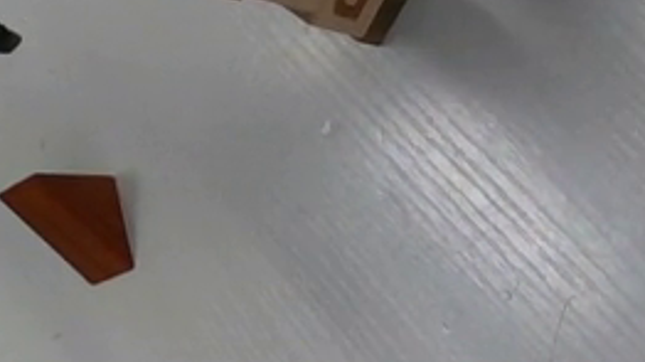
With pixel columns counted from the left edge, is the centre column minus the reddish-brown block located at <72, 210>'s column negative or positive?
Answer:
positive
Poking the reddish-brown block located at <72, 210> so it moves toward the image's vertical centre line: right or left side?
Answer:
left
